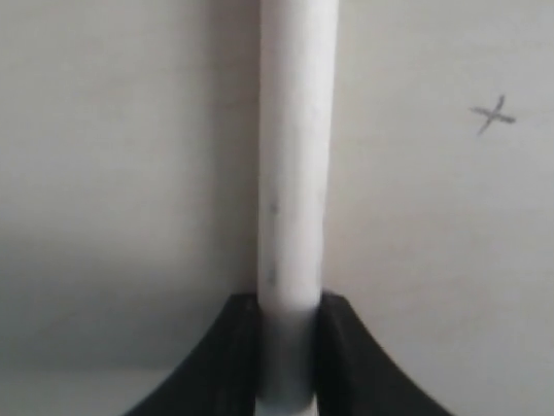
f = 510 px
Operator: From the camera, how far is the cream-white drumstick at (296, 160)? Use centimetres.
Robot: 9.5 cm
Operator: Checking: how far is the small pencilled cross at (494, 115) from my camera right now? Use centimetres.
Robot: 10.2 cm
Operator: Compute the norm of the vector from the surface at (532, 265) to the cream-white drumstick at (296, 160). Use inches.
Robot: 2.4 in
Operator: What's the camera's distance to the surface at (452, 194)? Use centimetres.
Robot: 10.8 cm
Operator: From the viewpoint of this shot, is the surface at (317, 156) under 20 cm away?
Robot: Yes
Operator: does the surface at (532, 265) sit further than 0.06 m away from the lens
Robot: Yes
